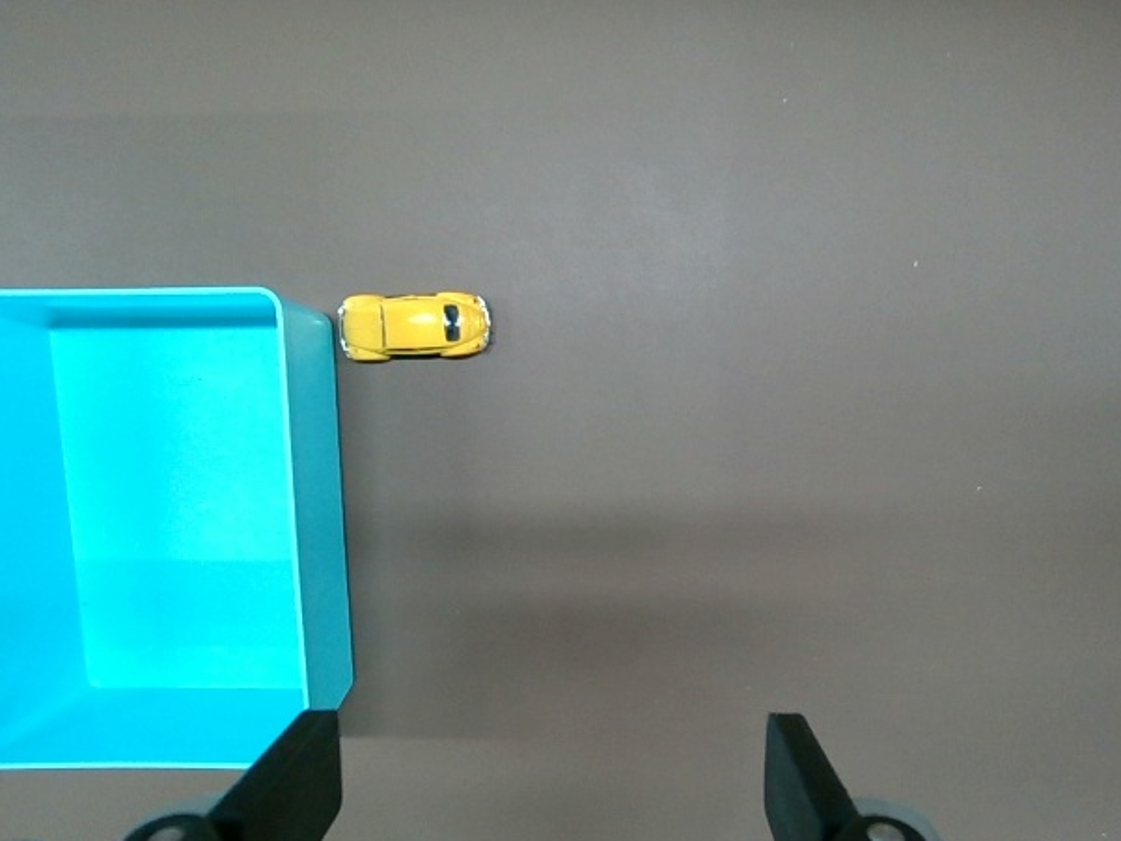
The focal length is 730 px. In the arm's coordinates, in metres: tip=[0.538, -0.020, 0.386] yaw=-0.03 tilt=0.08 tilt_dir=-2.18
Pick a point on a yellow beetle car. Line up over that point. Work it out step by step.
Yellow beetle car: at (444, 325)
Going straight down, the gripper lands at: (612, 456)
Error right in the picture ≈ -0.116 m
Error up in the picture ≈ 0.101 m
Picture right, in the arm's axes = (cos(yaw), sin(yaw)) = (cos(-0.03), sin(-0.03)) = (1.000, -0.030)
Picture up, in the arm's axes = (-sin(yaw), cos(yaw)) = (0.030, 1.000)
Move = error right × picture right + error up × picture up = -0.116 × (1.000, -0.030) + 0.101 × (0.030, 1.000) = (-0.113, 0.104) m
Goal = tip + move = (0.538, -0.020) + (-0.113, 0.104) = (0.425, 0.084) m
Distance to move = √((-0.113)² + 0.104²) = 0.154 m
Lined up already (within 0.02 m)? 0.154 ≥ 0.02, so no
